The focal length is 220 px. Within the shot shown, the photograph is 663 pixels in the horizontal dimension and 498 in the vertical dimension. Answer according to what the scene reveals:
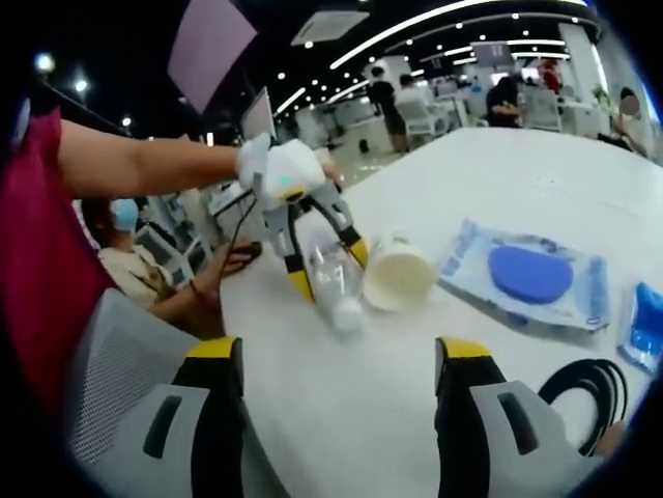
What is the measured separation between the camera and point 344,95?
4212 mm

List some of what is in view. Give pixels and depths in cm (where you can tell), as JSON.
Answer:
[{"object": "white table", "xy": [518, 176], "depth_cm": 33.0}, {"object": "bottle", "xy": [333, 283], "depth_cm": 24.7}, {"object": "seated person", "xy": [135, 270]}, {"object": "grey mesh chair", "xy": [114, 384]}, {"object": "small blue packet", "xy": [643, 326]}, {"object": "coiled black cable", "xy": [579, 399]}]

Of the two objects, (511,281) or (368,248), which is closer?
(511,281)

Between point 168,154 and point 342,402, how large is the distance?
37.6 centimetres

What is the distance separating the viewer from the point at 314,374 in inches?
7.58

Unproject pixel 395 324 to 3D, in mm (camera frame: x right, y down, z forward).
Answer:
(60, 81, 209)

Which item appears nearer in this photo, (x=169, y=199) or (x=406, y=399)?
(x=406, y=399)

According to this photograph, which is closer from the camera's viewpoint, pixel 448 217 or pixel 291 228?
pixel 291 228

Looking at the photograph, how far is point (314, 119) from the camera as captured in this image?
14.714ft

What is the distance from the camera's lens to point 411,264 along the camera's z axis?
197 millimetres

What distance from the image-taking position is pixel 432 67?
2281mm

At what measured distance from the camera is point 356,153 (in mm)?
4799

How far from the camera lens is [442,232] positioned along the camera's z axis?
297 mm

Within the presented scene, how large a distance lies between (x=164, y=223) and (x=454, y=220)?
439.5 cm

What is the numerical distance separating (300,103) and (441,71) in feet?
10.537

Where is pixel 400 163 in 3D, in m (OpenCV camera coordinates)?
(0.208, -0.264, 0.661)

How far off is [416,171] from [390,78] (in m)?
3.107

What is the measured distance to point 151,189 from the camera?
0.799ft
